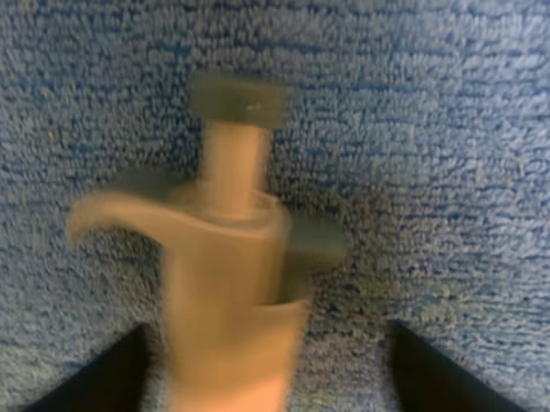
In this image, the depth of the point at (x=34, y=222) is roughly 9.7 centimetres.
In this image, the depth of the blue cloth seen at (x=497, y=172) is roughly 8.4 centimetres.
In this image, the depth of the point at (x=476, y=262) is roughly 9.3 centimetres.
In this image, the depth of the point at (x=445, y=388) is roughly 7.9 centimetres.
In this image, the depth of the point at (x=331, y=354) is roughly 10.6 centimetres.
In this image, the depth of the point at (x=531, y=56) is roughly 7.5 centimetres.
